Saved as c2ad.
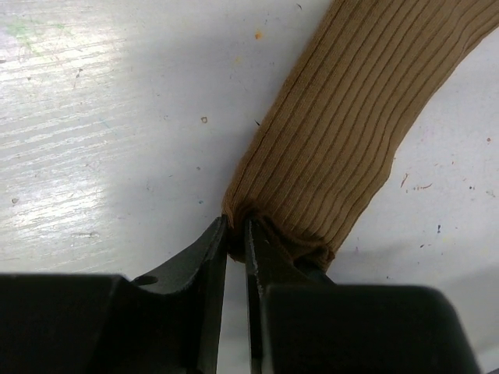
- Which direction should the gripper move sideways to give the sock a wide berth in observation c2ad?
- Left.
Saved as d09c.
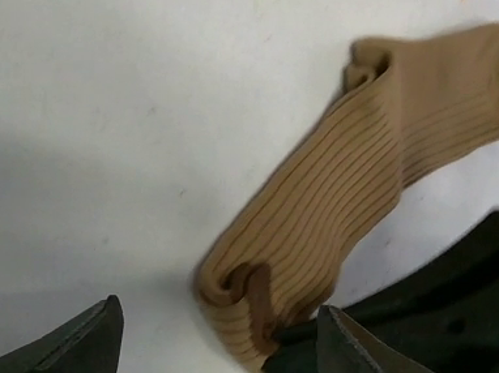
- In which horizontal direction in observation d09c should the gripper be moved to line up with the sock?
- Right.
